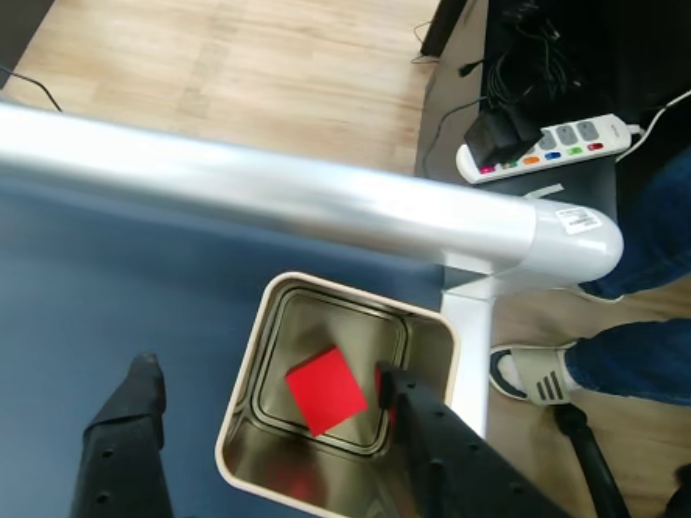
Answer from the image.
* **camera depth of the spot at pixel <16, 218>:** 187 mm
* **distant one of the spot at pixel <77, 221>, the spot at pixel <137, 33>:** The spot at pixel <137, 33>
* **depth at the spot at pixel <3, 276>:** 187 mm
